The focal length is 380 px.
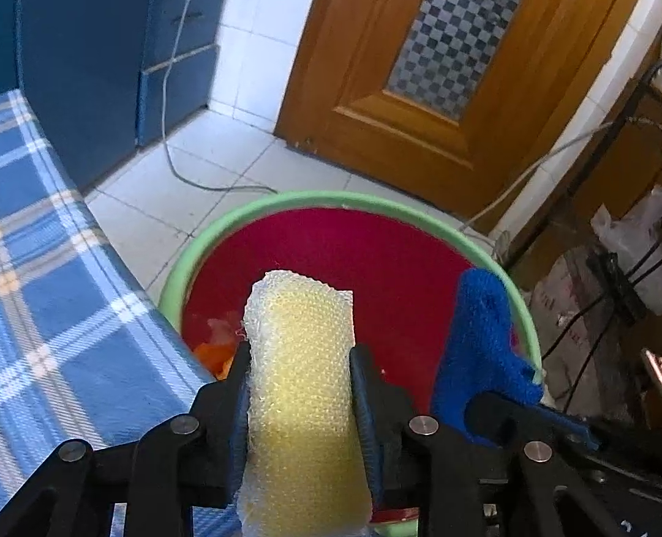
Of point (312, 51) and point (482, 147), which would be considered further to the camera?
point (482, 147)

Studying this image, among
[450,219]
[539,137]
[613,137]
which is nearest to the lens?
[613,137]

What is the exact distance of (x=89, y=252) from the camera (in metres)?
0.160

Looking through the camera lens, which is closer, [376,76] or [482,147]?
[376,76]

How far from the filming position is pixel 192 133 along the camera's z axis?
3.812 feet

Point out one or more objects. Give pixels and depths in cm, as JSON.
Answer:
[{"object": "yellow sponge", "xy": [299, 309], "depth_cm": 10.7}, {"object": "wooden door", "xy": [440, 21], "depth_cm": 86.4}]

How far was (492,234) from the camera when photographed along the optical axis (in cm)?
133.4

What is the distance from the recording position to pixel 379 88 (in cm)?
104.4

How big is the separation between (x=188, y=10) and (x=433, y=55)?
0.720 m

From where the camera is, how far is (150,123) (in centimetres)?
97.1

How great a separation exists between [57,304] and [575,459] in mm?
211

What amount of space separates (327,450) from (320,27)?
44.07 inches

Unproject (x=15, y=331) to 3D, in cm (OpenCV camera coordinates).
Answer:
(-13.7, 3.0, 12.1)

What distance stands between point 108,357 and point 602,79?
1.303 meters

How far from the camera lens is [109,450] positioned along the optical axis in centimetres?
6.8

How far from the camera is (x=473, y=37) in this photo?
0.877 m

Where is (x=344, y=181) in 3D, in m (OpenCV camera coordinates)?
(0.046, -0.289, 1.243)

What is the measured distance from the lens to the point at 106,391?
125 mm
